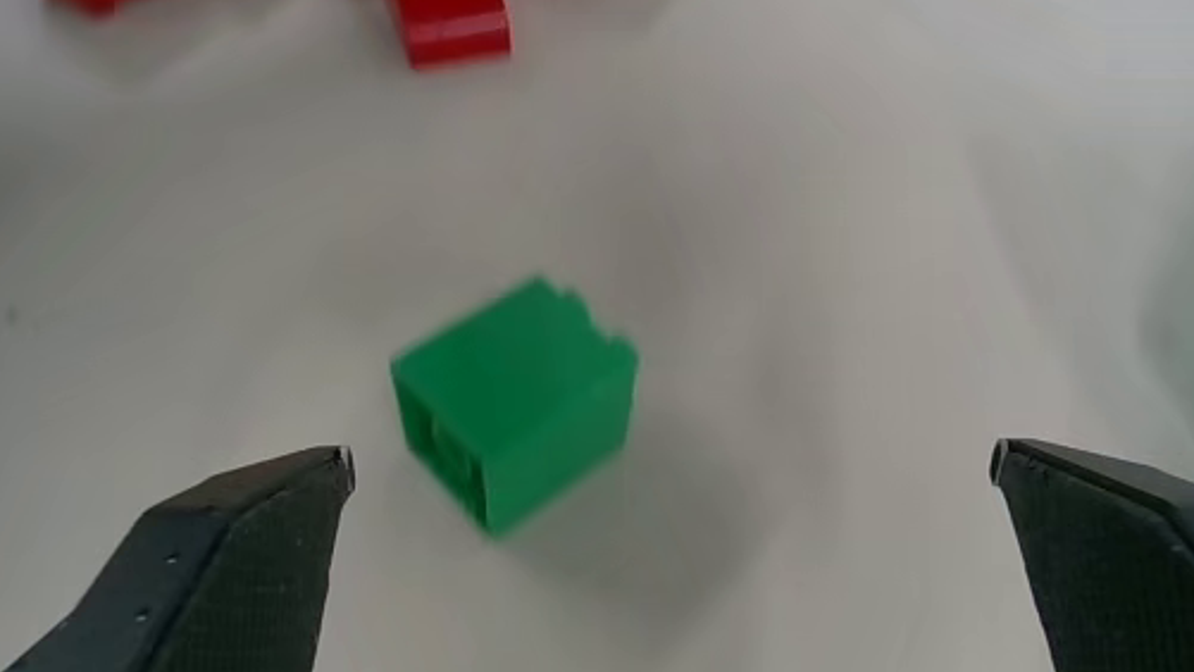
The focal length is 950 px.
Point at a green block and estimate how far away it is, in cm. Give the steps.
Position in the image: (518, 394)
Edges: (424, 464), (601, 335)
Size in the image = √((601 - 424)² + (464 - 335)²) = 219 px
Physical size ≈ 4.3 cm
Distance = focal length · physical size / size in the image = 950 · 4.3 / 219 = 18.7 cm
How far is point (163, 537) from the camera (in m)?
0.073
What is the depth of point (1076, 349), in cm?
22.8
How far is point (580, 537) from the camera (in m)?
0.193
